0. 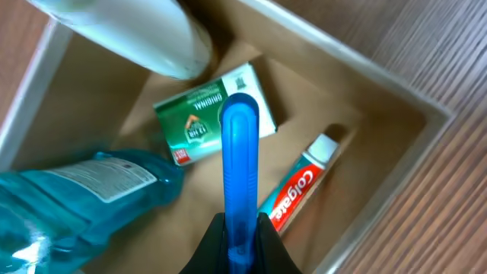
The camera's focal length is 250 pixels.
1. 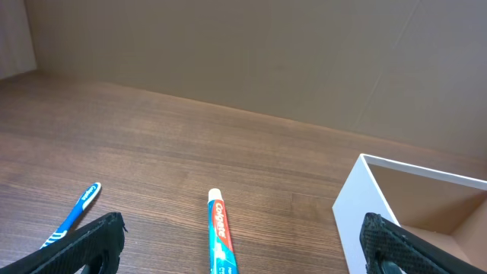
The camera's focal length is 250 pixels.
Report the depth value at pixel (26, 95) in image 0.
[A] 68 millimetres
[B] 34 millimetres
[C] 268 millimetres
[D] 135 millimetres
[D] 135 millimetres
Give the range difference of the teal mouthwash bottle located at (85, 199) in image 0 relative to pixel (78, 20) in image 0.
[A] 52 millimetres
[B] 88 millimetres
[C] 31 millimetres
[A] 52 millimetres
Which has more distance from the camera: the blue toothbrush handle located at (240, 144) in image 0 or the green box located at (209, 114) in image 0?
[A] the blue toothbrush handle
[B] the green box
[B] the green box
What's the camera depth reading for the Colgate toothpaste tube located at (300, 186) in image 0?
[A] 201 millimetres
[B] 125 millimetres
[A] 201 millimetres
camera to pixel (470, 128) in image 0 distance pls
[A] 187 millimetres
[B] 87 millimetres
[A] 187 millimetres
